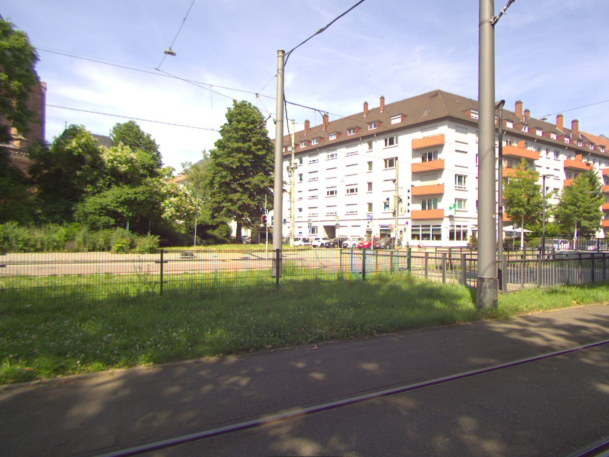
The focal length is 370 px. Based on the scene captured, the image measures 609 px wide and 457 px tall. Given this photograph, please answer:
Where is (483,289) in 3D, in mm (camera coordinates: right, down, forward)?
(3269, 1066, 6808)

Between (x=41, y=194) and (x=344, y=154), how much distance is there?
38.6 metres

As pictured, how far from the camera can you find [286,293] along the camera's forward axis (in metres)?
8.57

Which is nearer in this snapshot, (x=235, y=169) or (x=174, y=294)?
(x=174, y=294)

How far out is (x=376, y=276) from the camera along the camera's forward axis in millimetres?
10545

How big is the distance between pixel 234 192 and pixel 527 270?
31040 mm

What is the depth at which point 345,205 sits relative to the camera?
5714cm

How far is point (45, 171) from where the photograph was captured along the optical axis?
3318 centimetres

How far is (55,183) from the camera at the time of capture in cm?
3337

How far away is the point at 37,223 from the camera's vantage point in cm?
3001

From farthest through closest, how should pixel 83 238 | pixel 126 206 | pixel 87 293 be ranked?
pixel 126 206
pixel 83 238
pixel 87 293

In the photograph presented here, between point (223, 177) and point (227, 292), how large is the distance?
3429 centimetres

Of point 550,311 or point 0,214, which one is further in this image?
point 0,214

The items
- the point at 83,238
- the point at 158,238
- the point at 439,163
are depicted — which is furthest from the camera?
the point at 439,163

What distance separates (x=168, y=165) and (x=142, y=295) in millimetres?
29656

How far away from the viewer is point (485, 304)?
22.1 feet

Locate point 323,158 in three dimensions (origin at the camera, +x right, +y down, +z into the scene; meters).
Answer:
(3.12, -10.91, 60.54)

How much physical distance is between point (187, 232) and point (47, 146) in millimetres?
13723

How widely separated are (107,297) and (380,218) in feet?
154

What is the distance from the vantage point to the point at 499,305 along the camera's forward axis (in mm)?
6835

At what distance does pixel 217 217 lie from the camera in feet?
136

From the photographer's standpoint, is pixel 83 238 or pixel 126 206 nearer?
pixel 83 238

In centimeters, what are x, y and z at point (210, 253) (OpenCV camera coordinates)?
(-685, 171, 2742)
